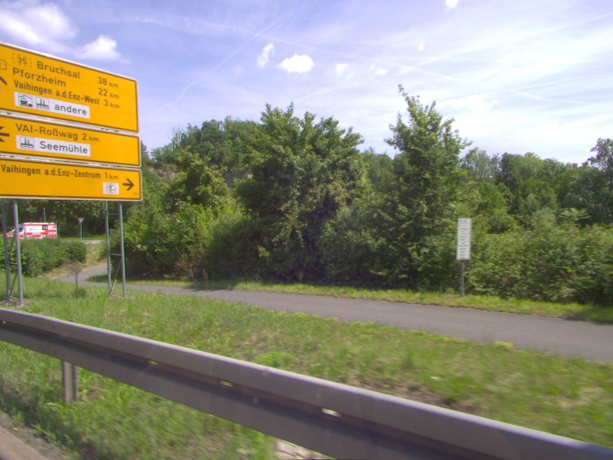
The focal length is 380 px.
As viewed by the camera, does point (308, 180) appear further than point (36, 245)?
No

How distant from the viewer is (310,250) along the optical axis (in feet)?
44.7

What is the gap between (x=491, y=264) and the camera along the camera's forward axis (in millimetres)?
10742

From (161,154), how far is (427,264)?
7.47 metres

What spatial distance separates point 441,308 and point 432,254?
2752 mm

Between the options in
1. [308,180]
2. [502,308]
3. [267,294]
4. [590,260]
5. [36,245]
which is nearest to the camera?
[502,308]

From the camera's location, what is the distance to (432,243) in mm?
10323

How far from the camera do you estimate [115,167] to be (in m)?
9.04

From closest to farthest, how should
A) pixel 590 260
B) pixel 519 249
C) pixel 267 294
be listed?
pixel 590 260 < pixel 519 249 < pixel 267 294

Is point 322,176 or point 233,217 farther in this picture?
point 233,217

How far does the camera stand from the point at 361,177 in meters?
14.4

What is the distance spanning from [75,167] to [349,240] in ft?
26.3

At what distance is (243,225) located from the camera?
1652 centimetres

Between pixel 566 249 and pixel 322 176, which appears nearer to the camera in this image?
pixel 566 249

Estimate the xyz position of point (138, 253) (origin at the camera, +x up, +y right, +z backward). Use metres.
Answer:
(-1.34, -10.03, -22.92)

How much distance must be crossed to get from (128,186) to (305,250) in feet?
19.1

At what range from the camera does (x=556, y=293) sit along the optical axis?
8.05 metres

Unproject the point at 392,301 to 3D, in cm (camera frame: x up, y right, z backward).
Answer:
(-167, 208, -899)

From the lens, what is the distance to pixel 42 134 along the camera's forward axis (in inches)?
314

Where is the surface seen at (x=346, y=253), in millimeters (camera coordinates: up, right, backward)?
(-769, 1375, -12610)

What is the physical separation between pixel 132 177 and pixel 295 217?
549 centimetres

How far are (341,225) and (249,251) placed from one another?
4717 millimetres

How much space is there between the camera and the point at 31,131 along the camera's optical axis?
7.84m
